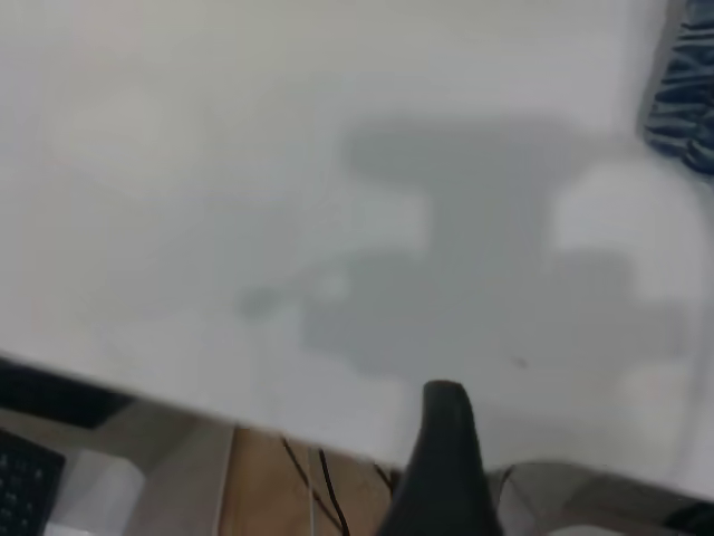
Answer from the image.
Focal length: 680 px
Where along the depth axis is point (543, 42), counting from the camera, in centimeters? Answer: 24.2
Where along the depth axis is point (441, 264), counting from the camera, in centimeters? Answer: 25.5
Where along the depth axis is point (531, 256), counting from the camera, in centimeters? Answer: 25.0
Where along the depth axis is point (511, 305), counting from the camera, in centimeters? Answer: 25.3
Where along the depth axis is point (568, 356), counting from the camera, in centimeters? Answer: 25.1
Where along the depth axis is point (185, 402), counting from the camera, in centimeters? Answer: 27.3
